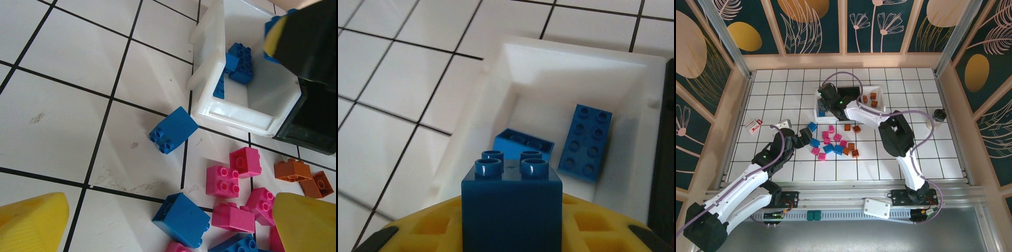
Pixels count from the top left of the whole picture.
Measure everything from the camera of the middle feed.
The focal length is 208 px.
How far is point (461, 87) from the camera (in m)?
0.244
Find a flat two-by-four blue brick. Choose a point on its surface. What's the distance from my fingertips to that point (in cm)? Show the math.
Where the fingertips would meet: at (510, 204), depth ≈ 9.3 cm
Flat two-by-four blue brick: at (586, 142), depth ≈ 17.8 cm
Ahead = object depth − fingertip depth = 17.8 − 9.3 = 8.5 cm
Right of the fingertips ≈ 6.7 cm
Down from the fingertips ≈ -2.3 cm
Total distance = √(ahead² + right² + down²) = √(8.5² + 6.7² + (-2.3)²) = 11.1 cm
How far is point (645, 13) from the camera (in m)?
0.235
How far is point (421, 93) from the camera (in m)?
0.251
